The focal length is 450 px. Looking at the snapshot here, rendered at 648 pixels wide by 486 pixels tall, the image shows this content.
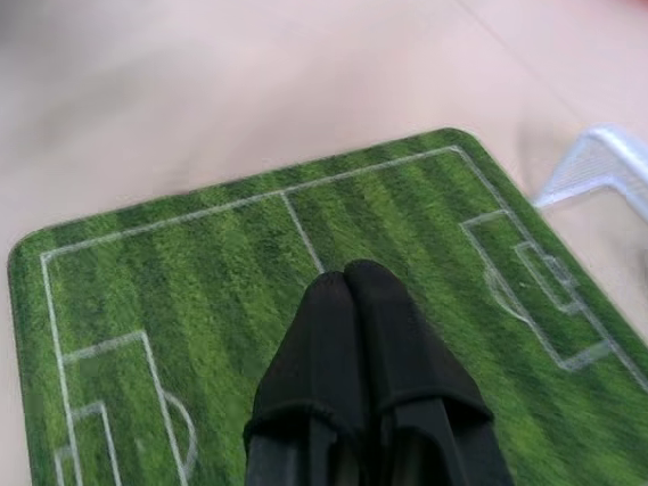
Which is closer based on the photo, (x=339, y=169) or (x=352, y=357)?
(x=352, y=357)

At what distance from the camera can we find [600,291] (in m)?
0.209

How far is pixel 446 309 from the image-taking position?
19.5 centimetres

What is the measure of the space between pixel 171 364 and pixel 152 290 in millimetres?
30

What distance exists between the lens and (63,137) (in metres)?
0.218

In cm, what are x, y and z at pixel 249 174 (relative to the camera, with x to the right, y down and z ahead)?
(-3.6, -3.3, 21.8)

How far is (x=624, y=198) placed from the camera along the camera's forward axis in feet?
0.812

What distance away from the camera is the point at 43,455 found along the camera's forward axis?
0.429 ft

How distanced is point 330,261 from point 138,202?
0.298 feet

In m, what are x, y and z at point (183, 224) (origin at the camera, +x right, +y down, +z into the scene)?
(-0.057, -0.007, 0.184)

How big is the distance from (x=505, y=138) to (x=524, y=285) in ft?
0.328

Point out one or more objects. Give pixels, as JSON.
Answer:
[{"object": "goal", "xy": [625, 186]}]

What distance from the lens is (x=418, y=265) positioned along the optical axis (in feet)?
0.669

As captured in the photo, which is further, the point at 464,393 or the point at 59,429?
the point at 59,429

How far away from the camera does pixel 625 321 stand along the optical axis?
201 mm

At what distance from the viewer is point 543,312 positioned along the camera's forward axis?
200 millimetres

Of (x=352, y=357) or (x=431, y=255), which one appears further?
(x=431, y=255)

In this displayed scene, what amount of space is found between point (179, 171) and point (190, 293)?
0.076 metres
